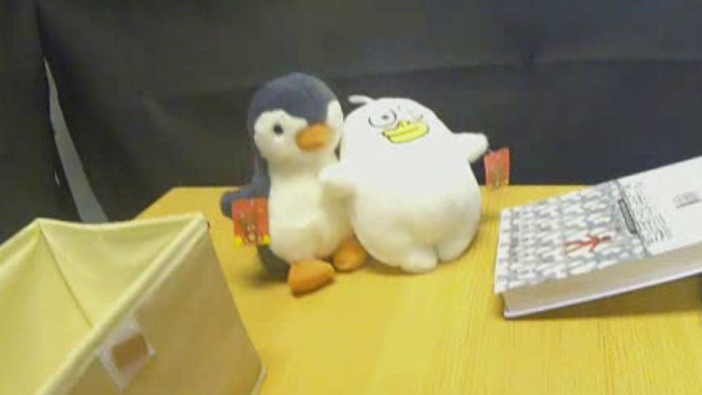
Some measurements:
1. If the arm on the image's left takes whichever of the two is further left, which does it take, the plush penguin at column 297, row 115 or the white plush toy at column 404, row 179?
The plush penguin.
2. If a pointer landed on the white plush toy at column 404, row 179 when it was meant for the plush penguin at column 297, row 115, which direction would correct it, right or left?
Left.
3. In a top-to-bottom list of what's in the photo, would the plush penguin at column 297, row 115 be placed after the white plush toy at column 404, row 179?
No.
